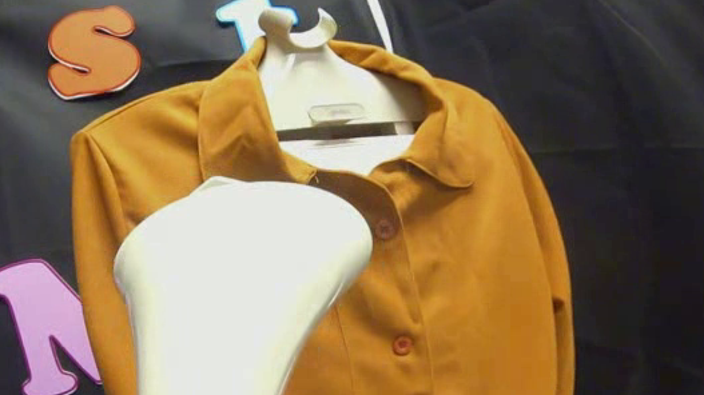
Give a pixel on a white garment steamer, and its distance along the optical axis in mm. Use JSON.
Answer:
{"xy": [217, 379], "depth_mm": 104}

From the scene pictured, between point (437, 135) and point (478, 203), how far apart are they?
8.2 cm

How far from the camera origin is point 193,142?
317 mm

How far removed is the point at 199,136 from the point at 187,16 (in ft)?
2.69

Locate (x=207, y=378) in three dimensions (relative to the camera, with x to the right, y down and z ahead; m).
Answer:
(-0.037, 0.056, 0.103)

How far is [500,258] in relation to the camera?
1.304ft

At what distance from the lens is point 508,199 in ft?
1.38

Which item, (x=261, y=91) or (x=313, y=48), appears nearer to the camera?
(x=261, y=91)

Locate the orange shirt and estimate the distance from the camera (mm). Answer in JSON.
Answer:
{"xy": [445, 326], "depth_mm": 362}

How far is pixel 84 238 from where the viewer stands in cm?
27.1

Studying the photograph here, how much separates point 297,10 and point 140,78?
51.4cm

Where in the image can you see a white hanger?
(317, 79)

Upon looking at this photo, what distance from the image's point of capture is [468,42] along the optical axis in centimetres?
105.9

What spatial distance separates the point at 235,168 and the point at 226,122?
43 mm

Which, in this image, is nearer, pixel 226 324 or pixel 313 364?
pixel 226 324

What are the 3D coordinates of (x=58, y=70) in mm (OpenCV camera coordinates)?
(-576, -353, 749)

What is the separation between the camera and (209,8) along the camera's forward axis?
38.49 inches

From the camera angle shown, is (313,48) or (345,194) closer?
(345,194)

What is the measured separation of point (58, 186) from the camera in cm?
70.7

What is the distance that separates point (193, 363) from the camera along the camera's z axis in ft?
0.34
